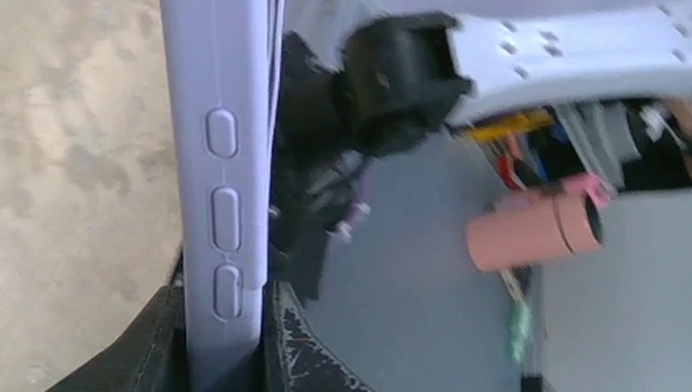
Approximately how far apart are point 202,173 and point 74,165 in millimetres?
310

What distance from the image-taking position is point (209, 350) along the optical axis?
10.3cm

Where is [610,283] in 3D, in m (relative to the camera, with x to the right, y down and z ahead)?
(1.035, 0.345, 2.826)

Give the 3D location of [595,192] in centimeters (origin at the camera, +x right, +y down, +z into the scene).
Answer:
(27.9, -0.5, 80.7)

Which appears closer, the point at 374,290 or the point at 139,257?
the point at 139,257

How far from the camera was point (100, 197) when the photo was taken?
37.8 cm

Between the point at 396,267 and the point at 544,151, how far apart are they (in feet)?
2.17

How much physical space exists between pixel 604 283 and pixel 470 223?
2.21m

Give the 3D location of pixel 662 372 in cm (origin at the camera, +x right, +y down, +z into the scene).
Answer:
(112.3, 62.9, 257.9)

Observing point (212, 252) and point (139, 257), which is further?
point (139, 257)

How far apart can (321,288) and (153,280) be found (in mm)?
170

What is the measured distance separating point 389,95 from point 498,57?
77 millimetres

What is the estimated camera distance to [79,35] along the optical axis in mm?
393

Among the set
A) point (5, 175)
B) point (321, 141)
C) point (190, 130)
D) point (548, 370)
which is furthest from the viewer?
point (548, 370)

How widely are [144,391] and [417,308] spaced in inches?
23.39

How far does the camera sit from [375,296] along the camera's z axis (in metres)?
0.60

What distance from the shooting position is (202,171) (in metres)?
0.09

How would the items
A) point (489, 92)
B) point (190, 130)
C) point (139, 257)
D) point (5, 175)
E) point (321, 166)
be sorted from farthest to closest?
1. point (321, 166)
2. point (489, 92)
3. point (139, 257)
4. point (5, 175)
5. point (190, 130)

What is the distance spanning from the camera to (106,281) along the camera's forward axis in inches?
14.44

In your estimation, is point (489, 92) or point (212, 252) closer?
point (212, 252)

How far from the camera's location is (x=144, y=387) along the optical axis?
0.282ft

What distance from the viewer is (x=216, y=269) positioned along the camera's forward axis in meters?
0.09

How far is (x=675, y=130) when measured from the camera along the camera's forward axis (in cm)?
144.0
